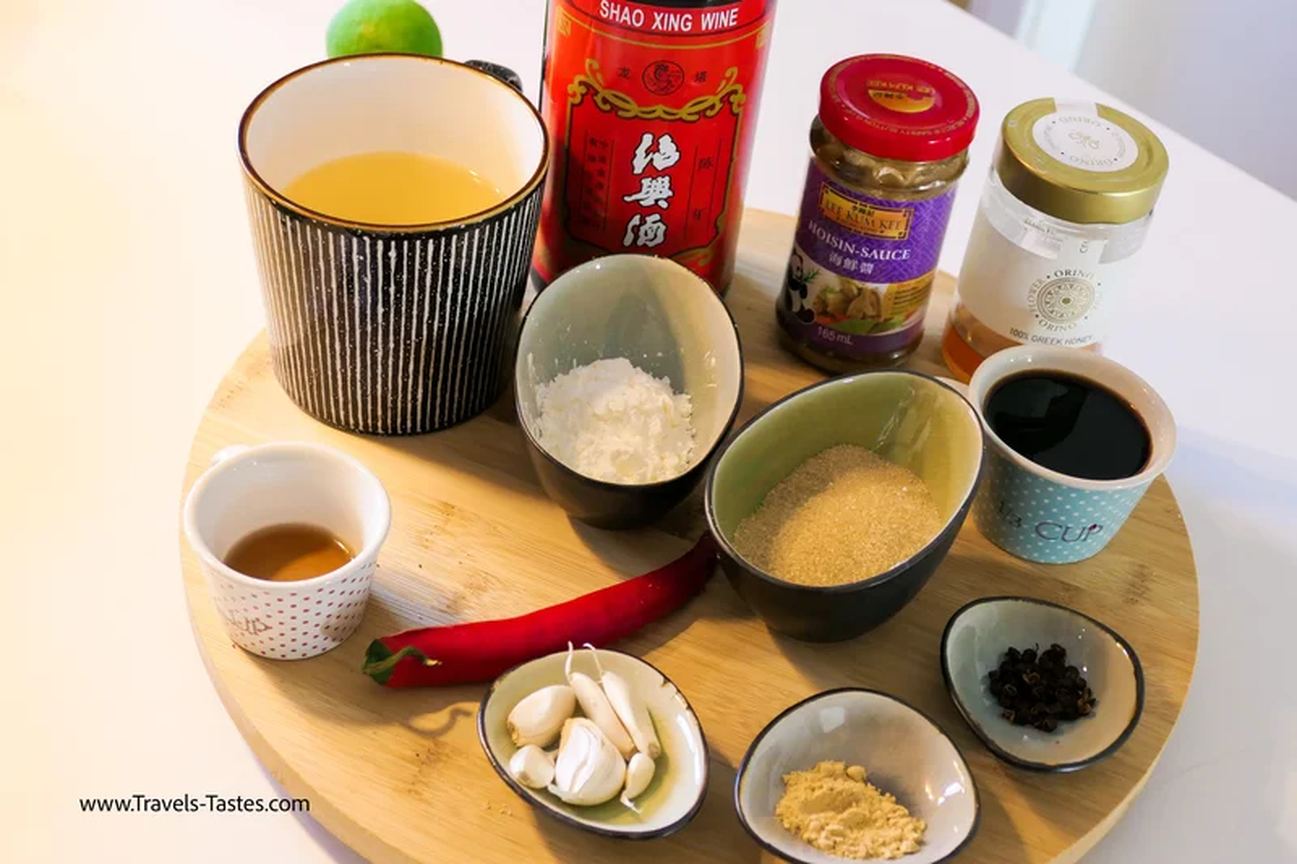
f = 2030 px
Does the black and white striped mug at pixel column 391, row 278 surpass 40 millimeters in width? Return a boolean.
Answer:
true
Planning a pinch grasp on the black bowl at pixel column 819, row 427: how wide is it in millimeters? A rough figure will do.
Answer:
The breadth of the black bowl at pixel column 819, row 427 is about 91 millimeters.
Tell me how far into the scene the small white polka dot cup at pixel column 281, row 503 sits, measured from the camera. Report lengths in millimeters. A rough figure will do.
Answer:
The depth of the small white polka dot cup at pixel column 281, row 503 is 605 millimeters.
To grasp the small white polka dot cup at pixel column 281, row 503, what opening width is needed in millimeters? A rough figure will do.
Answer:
The small white polka dot cup at pixel column 281, row 503 is approximately 63 millimeters in width.
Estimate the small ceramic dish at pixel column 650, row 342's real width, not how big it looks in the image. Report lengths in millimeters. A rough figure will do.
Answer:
Edge to edge, the small ceramic dish at pixel column 650, row 342 spans 75 millimeters.
